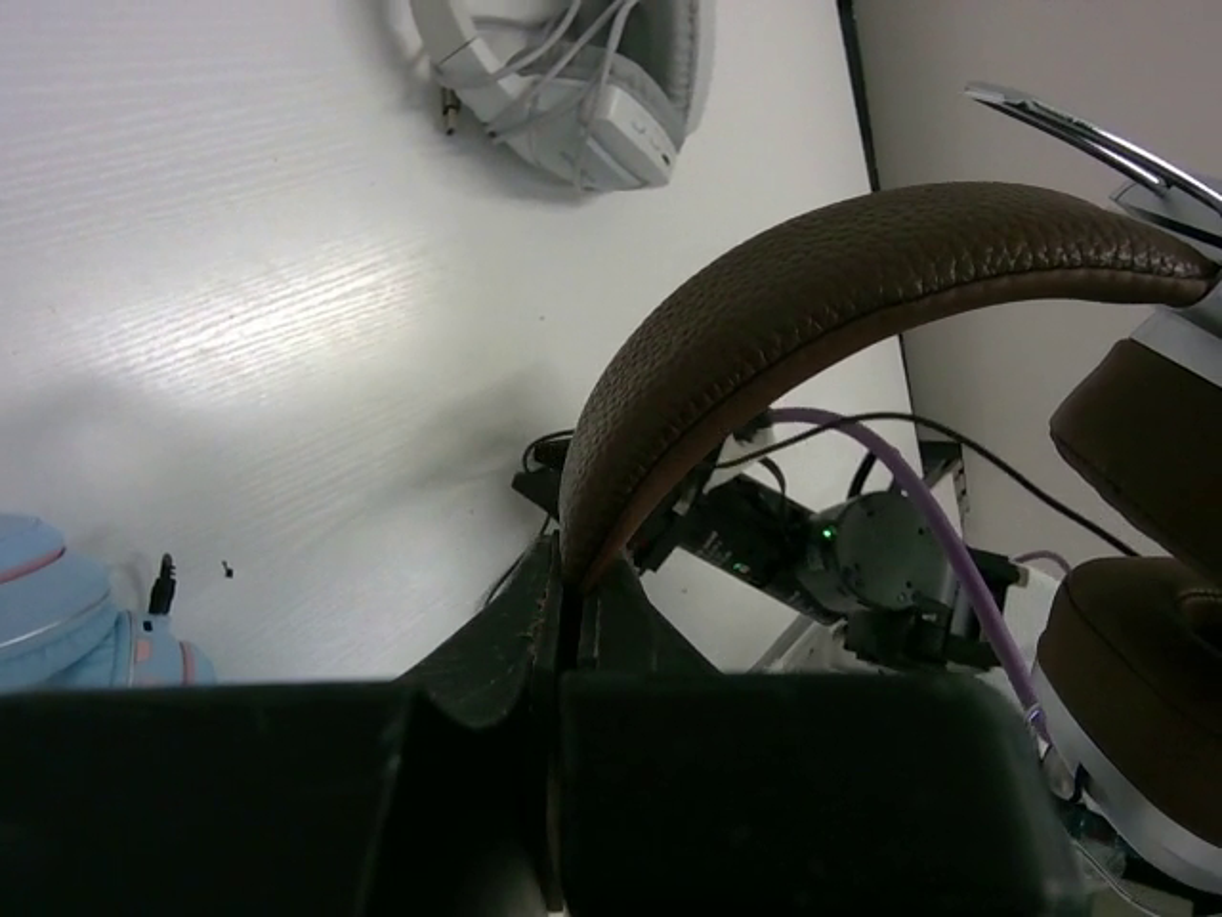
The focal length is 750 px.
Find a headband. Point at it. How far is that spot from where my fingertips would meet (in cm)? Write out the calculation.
Where the fingertips would meet: at (584, 552), depth ~ 14.9 cm
Headband: at (821, 268), depth ~ 10.2 cm
Ahead = object depth - fingertip depth = 10.2 - 14.9 = -4.7 cm
Right of the fingertips ~ 3.4 cm
Down from the fingertips ~ -4.4 cm
Total distance = sqrt(ahead**2 + right**2 + down**2) = sqrt((-4.7)**2 + 3.4**2 + (-4.4)**2) = 7.3 cm
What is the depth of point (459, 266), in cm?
44.6
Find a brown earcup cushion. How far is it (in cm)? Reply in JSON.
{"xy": [1146, 707], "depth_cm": 14.7}
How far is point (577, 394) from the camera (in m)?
0.513
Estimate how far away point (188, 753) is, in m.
0.032
